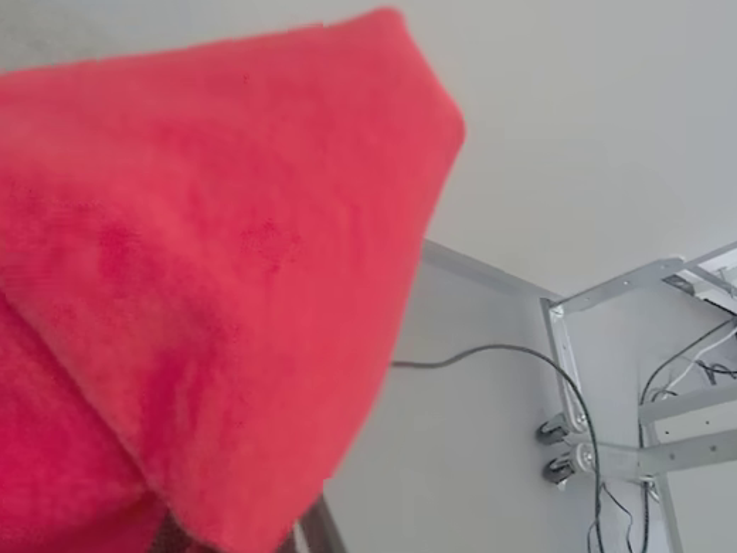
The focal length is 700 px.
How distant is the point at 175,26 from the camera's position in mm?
584

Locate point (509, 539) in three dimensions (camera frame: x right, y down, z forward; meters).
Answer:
(0.182, 0.343, 0.926)

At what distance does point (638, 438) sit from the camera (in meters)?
1.208

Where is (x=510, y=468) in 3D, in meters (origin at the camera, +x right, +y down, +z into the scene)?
(0.191, 0.264, 0.983)

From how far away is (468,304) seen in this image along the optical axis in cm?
107.0

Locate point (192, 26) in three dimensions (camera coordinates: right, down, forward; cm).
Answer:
(-14.8, -20.9, 58.7)

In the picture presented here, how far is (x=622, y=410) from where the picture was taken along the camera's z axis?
1223mm

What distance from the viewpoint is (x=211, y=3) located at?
57.1 centimetres

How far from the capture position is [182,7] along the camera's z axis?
22.31 inches

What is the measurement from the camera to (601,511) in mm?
1083

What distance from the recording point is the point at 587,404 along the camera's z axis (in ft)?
3.793

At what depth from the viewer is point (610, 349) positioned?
1279 mm
